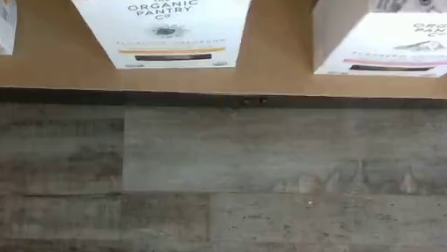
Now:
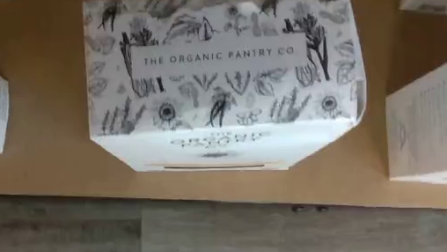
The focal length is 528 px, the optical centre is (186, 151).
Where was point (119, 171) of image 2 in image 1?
[103, 69]
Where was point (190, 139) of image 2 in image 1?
[141, 6]
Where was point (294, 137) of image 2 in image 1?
[216, 8]
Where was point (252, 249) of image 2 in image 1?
[213, 141]
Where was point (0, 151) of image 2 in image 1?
[10, 52]
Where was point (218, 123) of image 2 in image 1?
out of view
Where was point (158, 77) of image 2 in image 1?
out of view
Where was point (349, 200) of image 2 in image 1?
[283, 90]
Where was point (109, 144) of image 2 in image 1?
[85, 11]
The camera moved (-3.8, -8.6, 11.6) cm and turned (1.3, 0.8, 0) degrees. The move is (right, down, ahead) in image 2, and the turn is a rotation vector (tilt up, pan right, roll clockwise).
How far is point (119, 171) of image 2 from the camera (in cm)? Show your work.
Match in image 1: (103, 69)
Lens distortion: small
Corrected for the turn = (103, 69) rotated by (-1.3, -0.8, 0) degrees = (96, 81)
Shift in y = 81 - 171 = -90 px
Pixels from centre = 81 - 151 = -70 px
Depth = (focal length × move down - pixels from centre × move ahead) / shift = (528 × (-8.6) - (-70) × 11.6) / (-90) = (-4540.8 - (-812)) / (-90) = -3728.8 / (-90) = 41.4 cm
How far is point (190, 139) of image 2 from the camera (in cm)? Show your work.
Match in image 1: (141, 6)
Lens distortion: small
Corrected for the turn = (141, 6) rotated by (-1.3, -0.8, 0) degrees = (134, 19)
Shift in y = 19 - 139 = -120 px
Pixels from centre = 19 - 151 = -132 px
Depth = (focal length × move down - pixels from centre × move ahead) / shift = (528 × (-8.6) - (-132) × 11.6) / (-120) = (-4540.8 - (-1531.2)) / (-120) = -3009.6 / (-120) = 25.1 cm
